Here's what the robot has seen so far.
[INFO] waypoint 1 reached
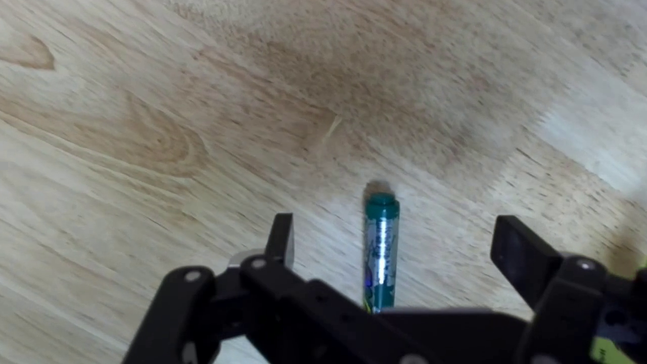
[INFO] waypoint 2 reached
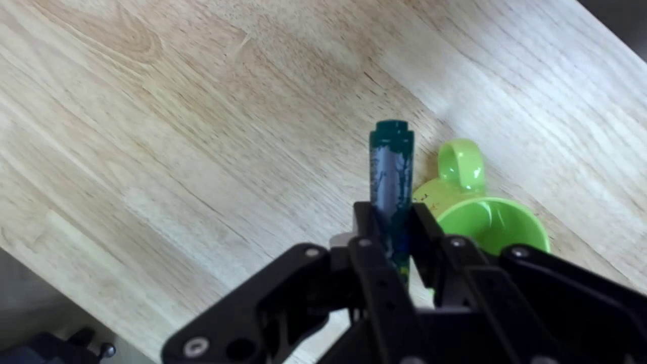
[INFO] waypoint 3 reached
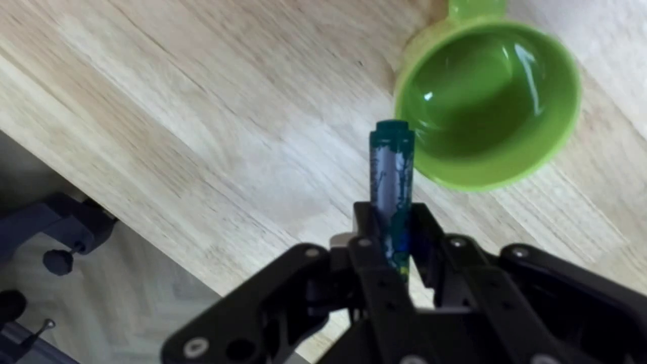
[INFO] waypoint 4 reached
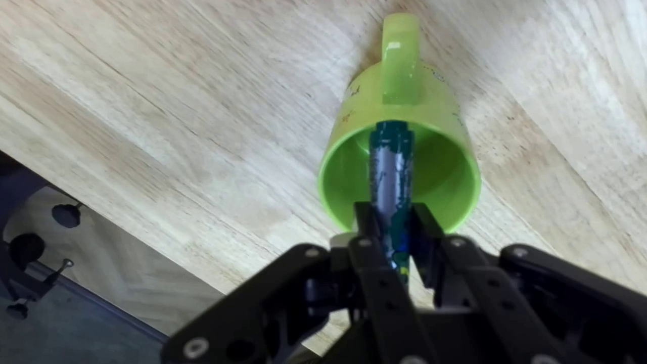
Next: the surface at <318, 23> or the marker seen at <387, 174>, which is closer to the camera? the marker seen at <387, 174>
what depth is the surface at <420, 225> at ~14.9 centimetres
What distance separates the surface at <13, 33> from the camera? ~29.0 centimetres
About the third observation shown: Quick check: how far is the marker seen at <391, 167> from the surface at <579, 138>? ~19.4 centimetres
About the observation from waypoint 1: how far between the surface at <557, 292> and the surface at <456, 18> ~16.2 centimetres
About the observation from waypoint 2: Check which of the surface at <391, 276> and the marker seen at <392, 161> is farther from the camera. the marker seen at <392, 161>
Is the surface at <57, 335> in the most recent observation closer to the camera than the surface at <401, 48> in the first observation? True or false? false
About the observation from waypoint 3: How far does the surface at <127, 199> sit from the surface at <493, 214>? ~33.5 centimetres
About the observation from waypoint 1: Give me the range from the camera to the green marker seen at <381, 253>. ~20.9 centimetres
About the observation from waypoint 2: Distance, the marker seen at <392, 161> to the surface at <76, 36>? ~33.3 centimetres
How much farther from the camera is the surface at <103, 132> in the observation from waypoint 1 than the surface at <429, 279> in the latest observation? 7.0 centimetres
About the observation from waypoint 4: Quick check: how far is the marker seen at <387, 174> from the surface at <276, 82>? ~15.1 centimetres
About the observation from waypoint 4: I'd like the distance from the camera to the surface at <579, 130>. ~25.7 centimetres
